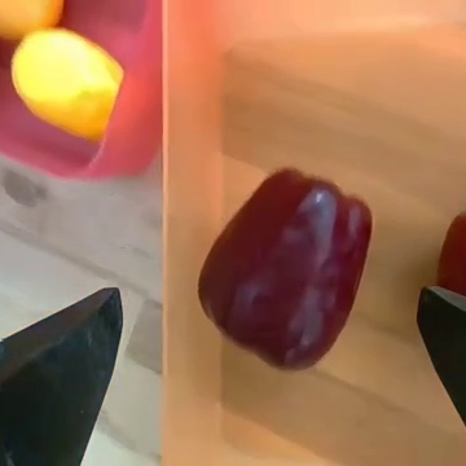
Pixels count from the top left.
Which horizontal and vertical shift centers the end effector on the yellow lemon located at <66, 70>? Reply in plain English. 9.5 centimeters to the left and 5.9 centimeters up in the tool frame.
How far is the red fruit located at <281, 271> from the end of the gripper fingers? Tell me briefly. Distance is 5.8 centimeters.
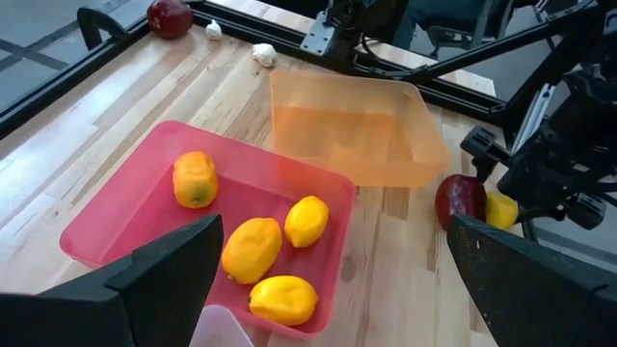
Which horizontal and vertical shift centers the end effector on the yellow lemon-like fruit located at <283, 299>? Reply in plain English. 3.6 centimeters to the left and 16.0 centimeters down in the tool frame.
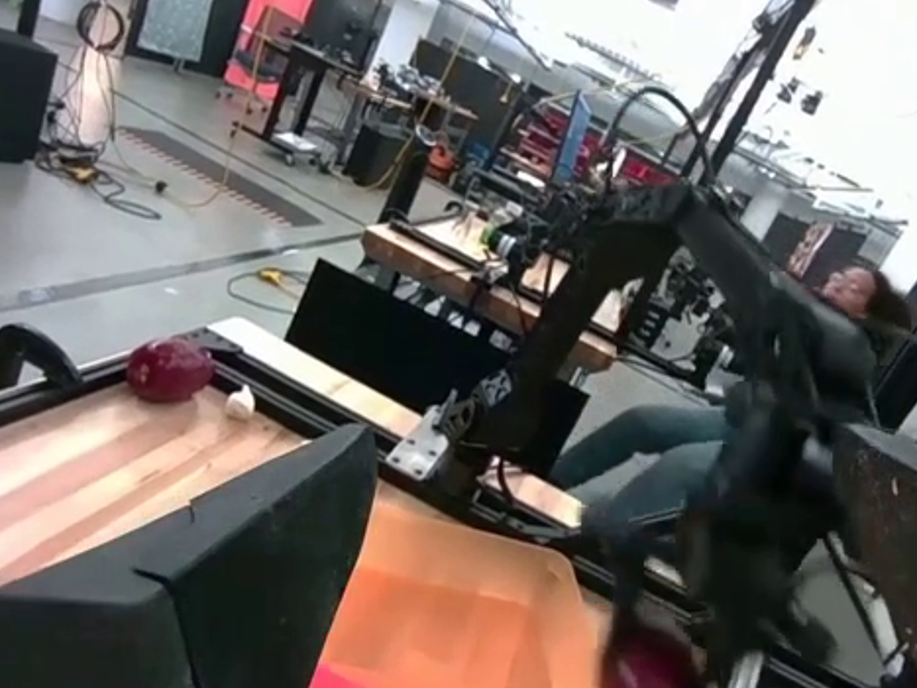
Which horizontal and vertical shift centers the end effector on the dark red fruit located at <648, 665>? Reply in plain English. 5.3 centimeters to the right and 29.3 centimeters down in the tool frame.
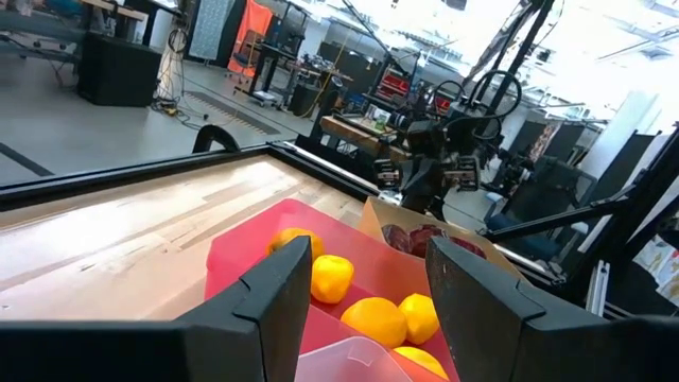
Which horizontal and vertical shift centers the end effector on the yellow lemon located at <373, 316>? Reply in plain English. 2.0 centimeters to the right and 16.4 centimeters down in the tool frame.
